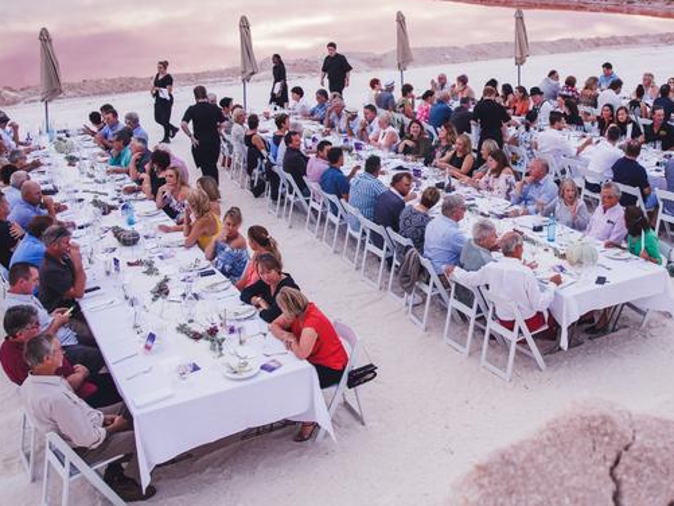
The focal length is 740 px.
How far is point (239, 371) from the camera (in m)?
5.191
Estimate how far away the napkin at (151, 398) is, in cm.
496.5
